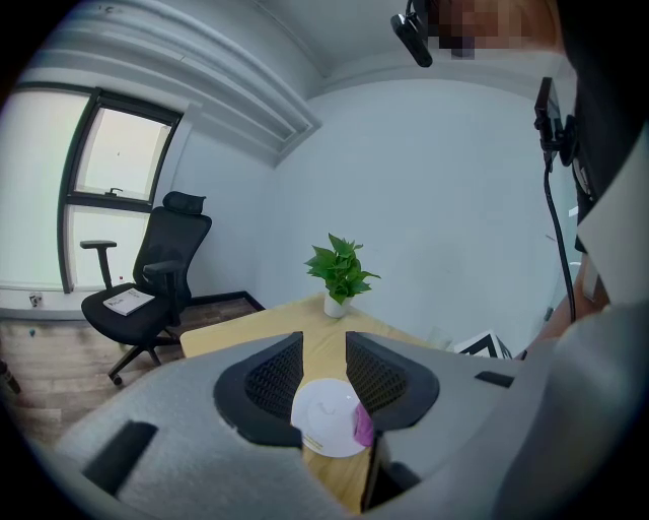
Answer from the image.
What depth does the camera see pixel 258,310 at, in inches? Roughly 63.8 in from the viewpoint.
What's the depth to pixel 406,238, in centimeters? 85.4 cm from the camera.
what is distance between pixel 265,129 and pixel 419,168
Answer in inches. Roughly 60.9 in.
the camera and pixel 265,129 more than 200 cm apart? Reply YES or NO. NO.
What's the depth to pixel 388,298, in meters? Pixel 388,298 sits about 0.903 m away.
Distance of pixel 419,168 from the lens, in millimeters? Estimated at 793 mm.
